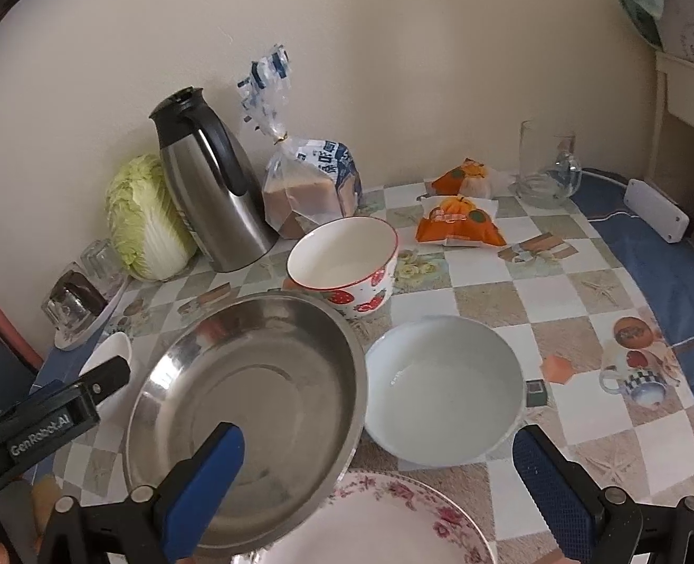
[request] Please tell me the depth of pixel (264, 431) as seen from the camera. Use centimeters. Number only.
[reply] 23.4
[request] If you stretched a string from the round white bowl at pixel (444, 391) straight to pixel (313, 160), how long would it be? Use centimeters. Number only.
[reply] 33.4
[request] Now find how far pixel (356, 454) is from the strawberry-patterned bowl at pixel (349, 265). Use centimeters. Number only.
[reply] 21.5
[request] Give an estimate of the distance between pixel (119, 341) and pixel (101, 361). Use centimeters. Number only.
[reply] 4.4
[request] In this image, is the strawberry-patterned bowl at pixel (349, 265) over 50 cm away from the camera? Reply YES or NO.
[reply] NO.
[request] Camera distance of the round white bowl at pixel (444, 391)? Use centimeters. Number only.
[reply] 22.7
